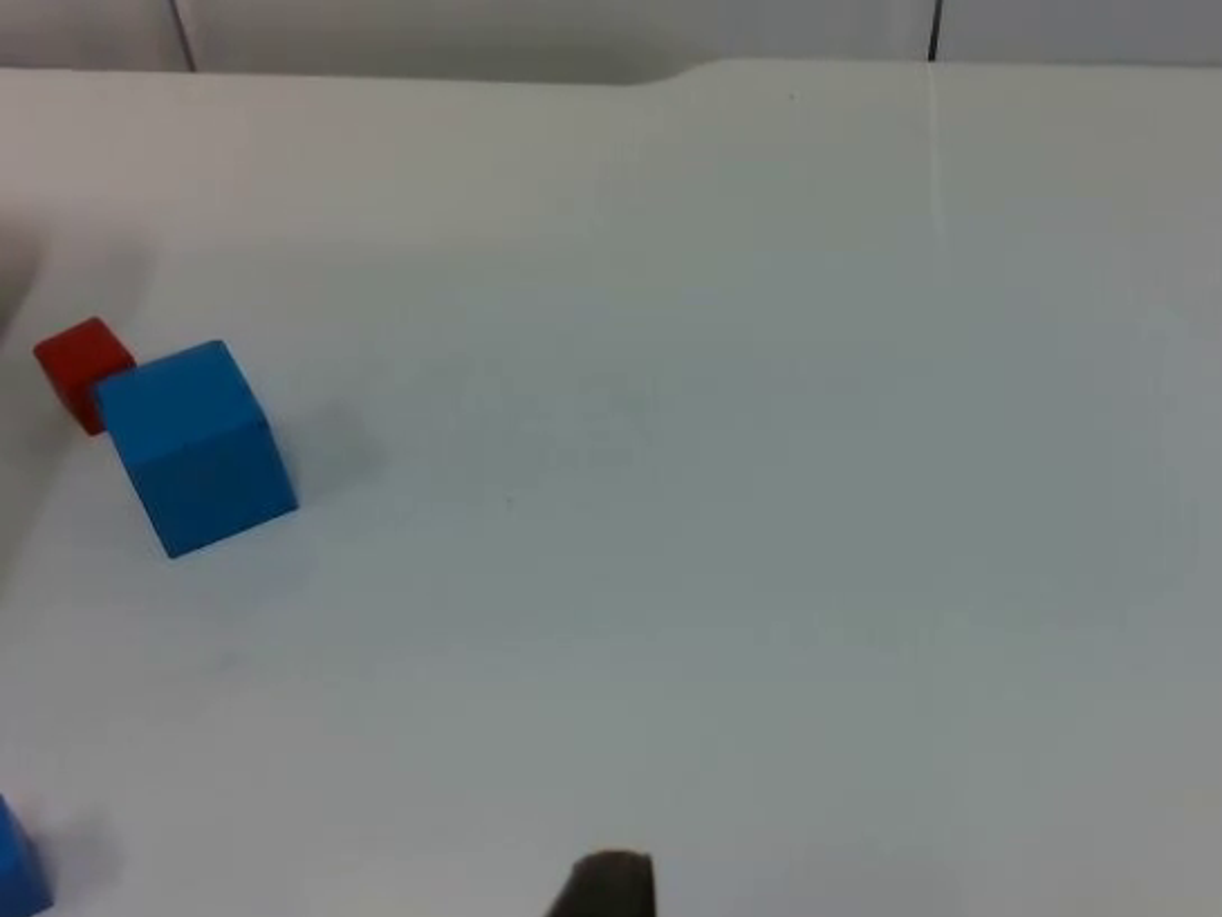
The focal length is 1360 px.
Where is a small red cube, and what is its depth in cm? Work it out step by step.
Position in the image: (86, 353)
Edges: (58, 397), (121, 347)
Apparent size = √((121 - 58)² + (397 - 347)²) = 80 px
Physical size ≈ 3.0 cm
Distance from the camera = focal length × physical size / apparent size = 1360 × 3.0 / 80 = 51.0 cm
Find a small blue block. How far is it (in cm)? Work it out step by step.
Position in the image: (187, 420)
Edges: (161, 359), (231, 534)
Apparent size = √((231 - 161)² + (534 - 359)²) = 188 px
Physical size ≈ 6.7 cm
Distance from the camera = focal length × physical size / apparent size = 1360 × 6.7 / 188 = 48.5 cm
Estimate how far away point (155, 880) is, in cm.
42.1
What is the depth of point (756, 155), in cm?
67.6
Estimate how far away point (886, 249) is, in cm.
62.6
